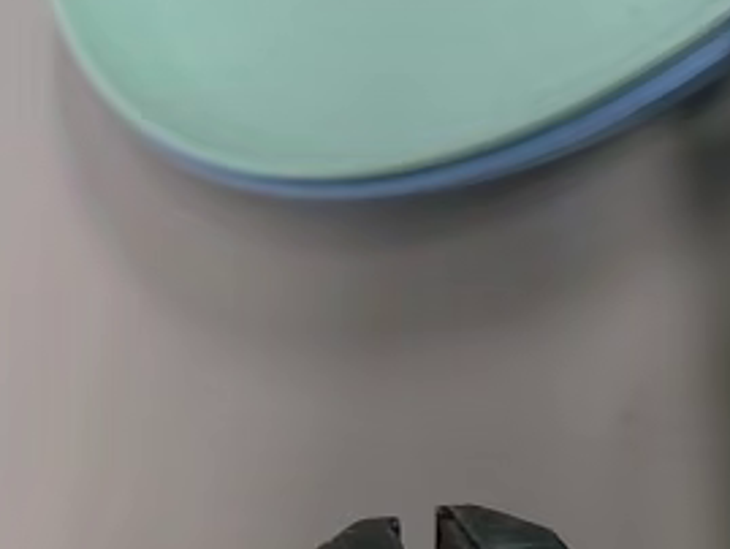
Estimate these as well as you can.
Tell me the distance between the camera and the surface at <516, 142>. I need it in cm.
15.5
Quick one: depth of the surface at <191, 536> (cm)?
18.3
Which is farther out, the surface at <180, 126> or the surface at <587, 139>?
surface at <180, 126>
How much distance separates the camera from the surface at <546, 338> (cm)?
15.8
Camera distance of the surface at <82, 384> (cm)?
21.1
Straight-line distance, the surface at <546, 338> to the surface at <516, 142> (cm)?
2.8
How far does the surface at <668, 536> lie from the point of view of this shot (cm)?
13.9
